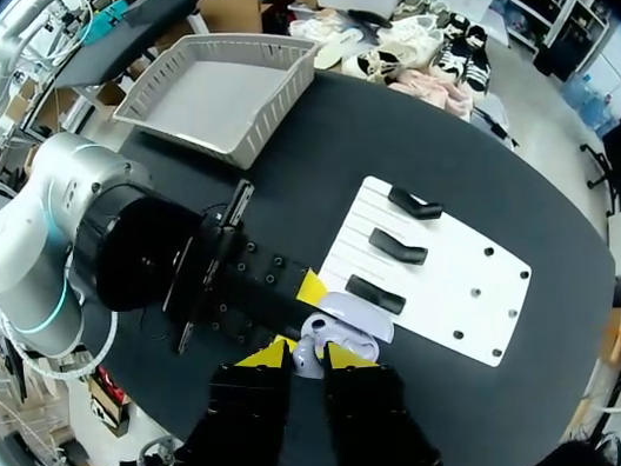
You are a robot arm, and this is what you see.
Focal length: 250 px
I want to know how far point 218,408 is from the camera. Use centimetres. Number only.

6.4

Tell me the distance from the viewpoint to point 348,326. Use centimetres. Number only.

13.6

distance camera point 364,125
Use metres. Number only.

0.352

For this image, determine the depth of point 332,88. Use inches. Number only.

14.8

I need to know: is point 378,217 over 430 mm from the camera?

No.

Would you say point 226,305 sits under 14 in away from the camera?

Yes.

